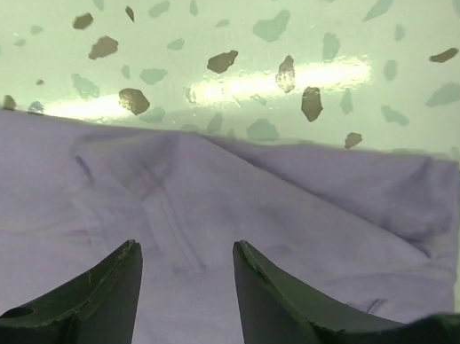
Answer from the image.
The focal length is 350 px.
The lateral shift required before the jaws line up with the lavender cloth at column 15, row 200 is 12.7 cm left.
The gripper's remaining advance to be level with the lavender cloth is 8.6 cm.
